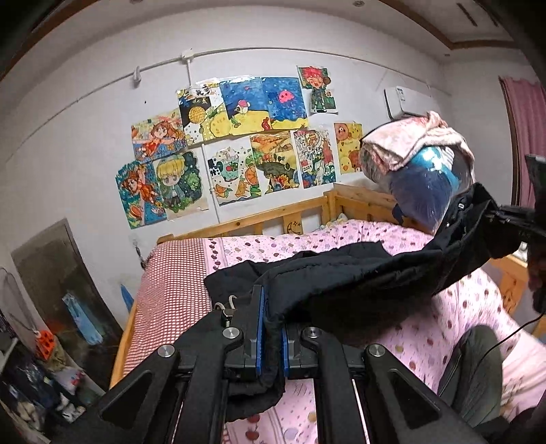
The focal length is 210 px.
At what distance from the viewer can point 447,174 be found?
54.3 cm

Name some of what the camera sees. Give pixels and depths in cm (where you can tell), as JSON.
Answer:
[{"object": "large black padded fabric garment", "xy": [358, 273]}, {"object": "bed", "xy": [341, 239], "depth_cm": 77.0}]

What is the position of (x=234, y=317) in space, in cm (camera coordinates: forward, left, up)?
(8.7, 1.6, -3.5)

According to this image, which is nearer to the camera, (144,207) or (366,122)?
(144,207)

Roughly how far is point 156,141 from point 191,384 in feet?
4.209

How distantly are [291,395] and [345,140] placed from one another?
1.424m

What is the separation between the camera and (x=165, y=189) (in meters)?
1.101

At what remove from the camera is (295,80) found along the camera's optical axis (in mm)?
1054

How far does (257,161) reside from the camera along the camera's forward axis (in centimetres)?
118.0

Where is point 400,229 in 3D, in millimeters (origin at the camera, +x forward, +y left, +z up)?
(681, -483, 28)

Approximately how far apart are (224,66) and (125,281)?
1549 mm

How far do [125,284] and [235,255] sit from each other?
107.4 centimetres

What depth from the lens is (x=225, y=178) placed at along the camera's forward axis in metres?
1.169

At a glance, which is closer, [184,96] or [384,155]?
[384,155]

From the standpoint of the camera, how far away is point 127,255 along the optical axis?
1158mm

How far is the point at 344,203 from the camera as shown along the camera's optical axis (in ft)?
4.018

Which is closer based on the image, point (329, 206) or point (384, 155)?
point (384, 155)

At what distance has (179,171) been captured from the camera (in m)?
1.090
